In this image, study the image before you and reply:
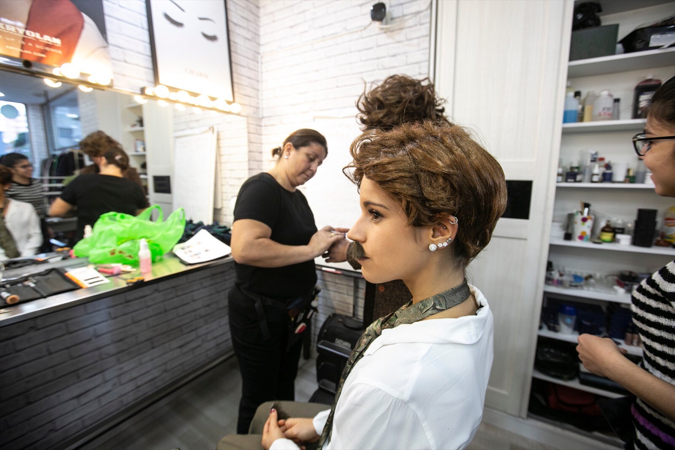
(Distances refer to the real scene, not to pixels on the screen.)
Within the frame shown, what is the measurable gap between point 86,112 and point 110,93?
21cm

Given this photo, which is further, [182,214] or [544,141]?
[182,214]

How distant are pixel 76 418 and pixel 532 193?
3.12 meters

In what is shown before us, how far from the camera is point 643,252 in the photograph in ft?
5.62

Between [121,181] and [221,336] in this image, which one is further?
[221,336]

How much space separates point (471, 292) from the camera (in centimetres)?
79

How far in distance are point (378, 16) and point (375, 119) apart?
1.42 meters

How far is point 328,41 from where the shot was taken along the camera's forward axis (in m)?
2.45

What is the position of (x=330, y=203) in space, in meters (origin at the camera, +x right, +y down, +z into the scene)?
(-0.06, -0.19, 2.56)

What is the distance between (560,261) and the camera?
2.06 metres

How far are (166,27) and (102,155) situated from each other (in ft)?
3.52

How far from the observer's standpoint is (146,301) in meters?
2.10

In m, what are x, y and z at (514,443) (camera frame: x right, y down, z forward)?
(1.15, 1.42, 1.86)

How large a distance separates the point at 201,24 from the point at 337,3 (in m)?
1.12

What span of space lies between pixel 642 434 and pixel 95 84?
2.99 metres

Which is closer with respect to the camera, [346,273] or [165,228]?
[165,228]

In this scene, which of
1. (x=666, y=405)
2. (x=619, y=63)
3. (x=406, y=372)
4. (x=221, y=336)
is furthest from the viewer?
(x=221, y=336)

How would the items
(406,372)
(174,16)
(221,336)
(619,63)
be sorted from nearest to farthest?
1. (406,372)
2. (619,63)
3. (174,16)
4. (221,336)

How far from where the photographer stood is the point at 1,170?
144cm

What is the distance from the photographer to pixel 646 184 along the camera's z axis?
63.1 inches

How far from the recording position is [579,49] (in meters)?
1.66

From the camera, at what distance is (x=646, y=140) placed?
2.61ft

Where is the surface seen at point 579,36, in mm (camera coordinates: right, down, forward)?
(1397, -1092, 1646)
